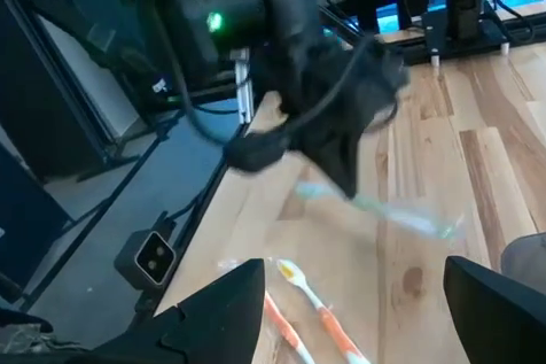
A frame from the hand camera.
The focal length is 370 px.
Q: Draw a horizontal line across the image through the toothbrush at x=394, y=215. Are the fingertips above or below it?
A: Below
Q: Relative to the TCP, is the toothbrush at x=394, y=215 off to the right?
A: Yes
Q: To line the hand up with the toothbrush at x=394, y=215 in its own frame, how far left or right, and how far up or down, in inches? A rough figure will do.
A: 2 in right; 3 in down
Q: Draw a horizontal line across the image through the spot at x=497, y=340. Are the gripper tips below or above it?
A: Above
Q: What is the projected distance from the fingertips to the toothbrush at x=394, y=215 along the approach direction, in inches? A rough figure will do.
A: 10 in
